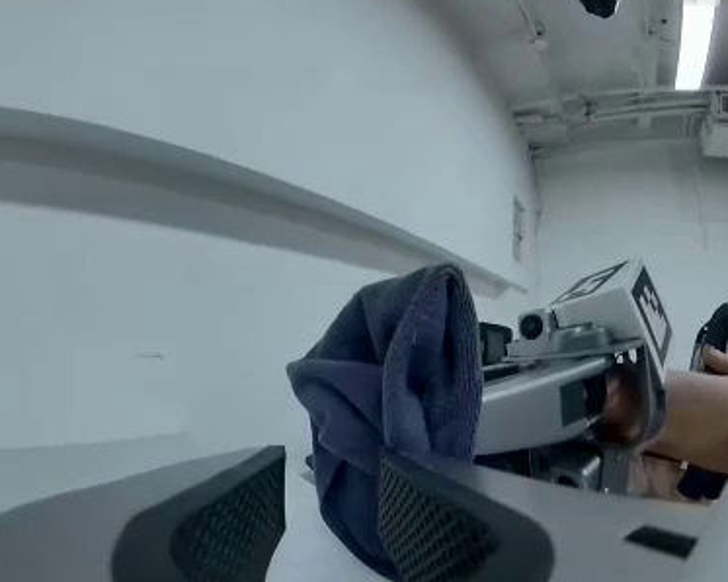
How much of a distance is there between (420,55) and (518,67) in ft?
3.932

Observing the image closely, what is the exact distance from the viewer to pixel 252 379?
859mm

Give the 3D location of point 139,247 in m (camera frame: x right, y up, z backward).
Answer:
(-0.547, 0.117, -0.606)

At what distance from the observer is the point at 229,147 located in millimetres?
627

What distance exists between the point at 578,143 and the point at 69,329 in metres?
4.045

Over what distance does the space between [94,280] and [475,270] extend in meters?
1.931

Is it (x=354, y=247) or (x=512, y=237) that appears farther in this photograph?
(x=512, y=237)

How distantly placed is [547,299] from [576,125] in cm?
174.5

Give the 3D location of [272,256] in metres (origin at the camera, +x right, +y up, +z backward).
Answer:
(-0.288, 0.111, -0.901)

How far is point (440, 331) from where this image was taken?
0.318ft

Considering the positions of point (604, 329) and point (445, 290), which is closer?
point (445, 290)

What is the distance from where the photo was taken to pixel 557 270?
9.156 feet

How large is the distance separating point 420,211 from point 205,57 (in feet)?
3.123

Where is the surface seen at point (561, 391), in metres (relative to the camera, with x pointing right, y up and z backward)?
(0.085, -0.042, -0.112)

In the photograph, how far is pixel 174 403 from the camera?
67.5 centimetres

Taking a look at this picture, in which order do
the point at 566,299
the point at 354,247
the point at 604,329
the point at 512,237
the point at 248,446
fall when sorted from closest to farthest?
the point at 604,329
the point at 566,299
the point at 248,446
the point at 354,247
the point at 512,237

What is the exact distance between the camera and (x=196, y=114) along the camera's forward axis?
55.8cm

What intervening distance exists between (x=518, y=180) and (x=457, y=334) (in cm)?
288.6

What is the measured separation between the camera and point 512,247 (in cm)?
230.6

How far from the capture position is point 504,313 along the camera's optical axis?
2502mm

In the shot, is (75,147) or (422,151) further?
(422,151)

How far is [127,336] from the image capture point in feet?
1.928

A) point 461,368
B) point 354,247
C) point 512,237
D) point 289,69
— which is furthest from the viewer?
point 512,237
